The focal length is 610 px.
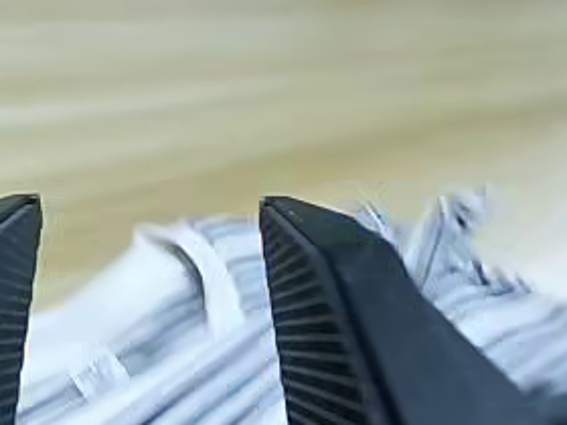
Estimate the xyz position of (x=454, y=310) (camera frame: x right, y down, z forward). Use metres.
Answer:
(0.070, 0.041, 0.278)

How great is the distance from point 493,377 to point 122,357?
0.15 m

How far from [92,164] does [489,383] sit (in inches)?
10.25

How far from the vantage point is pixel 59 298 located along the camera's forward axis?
0.21 metres

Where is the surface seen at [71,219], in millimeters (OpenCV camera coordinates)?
(-91, 3, 254)

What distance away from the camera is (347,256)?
0.242 ft

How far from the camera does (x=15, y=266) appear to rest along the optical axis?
3.21 inches

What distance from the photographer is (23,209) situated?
0.09 meters

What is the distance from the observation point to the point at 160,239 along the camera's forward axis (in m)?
0.24

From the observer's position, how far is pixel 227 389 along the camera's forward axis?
199mm

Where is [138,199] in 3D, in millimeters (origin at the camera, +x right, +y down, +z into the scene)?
(-68, -6, 281)

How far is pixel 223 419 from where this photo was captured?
0.19 meters

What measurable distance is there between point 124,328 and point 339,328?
0.15 m

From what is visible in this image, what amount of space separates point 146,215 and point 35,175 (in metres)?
0.06

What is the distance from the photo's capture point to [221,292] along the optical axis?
230mm

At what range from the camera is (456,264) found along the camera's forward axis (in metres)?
0.31
